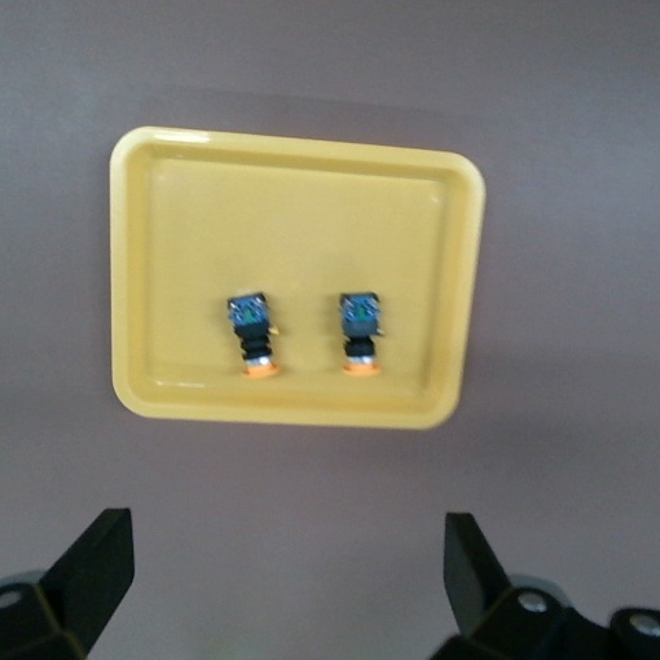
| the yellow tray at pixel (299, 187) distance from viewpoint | 49.8 centimetres |
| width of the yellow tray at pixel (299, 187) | 33.5 centimetres |
